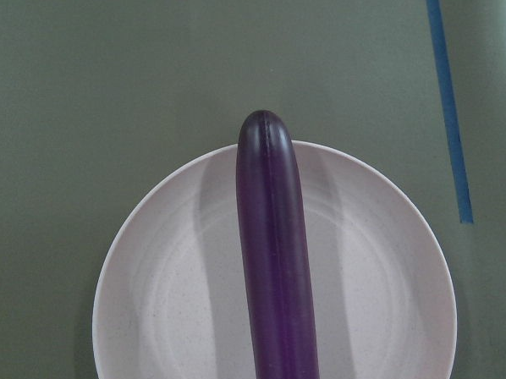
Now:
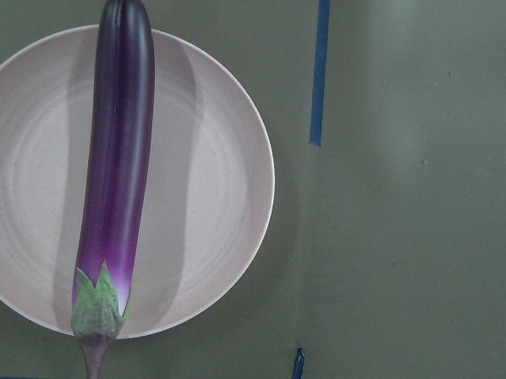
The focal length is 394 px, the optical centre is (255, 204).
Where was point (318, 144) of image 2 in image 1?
[471, 222]
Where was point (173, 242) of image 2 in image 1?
[341, 369]
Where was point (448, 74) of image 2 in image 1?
out of view
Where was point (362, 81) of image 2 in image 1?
[502, 140]
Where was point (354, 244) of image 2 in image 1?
out of view
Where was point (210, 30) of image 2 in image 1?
[328, 119]
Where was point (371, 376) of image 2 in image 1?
out of view
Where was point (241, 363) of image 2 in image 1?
out of view
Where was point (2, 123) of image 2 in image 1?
[134, 274]
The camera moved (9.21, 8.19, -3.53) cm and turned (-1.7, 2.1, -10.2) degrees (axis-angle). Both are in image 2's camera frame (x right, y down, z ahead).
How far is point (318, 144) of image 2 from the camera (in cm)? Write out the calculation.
In image 1: (471, 222)
Lens distortion: small
Corrected for the turn = (471, 222) rotated by (1.7, -2.1, 10.2) degrees = (447, 246)
Shift in x = 447 − 318 = 129 px
Pixels from centre = 447 − 255 = 192 px
Depth = (focal length × move right − pixels from centre × move ahead) ÷ shift = (394 × 9.21 − 192 × (-3.53)) ÷ 129 = (3628.74 − (-677.76)) ÷ 129 = 4306.5 ÷ 129 = 33.4 cm
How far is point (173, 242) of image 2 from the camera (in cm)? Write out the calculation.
In image 1: (341, 369)
Lens distortion: small
Corrected for the turn = (341, 369) rotated by (1.7, -2.1, 10.2) degrees = (296, 366)
Shift in y = 366 − 242 = 124 px
Pixels from centre = 366 − 204 = 162 px
Depth = (focal length × move down − pixels from centre × move ahead) ÷ shift = (394 × 8.19 − 162 × (-3.53)) ÷ 124 = (3226.86 − (-571.86)) ÷ 124 = 3798.72 ÷ 124 = 30.6 cm
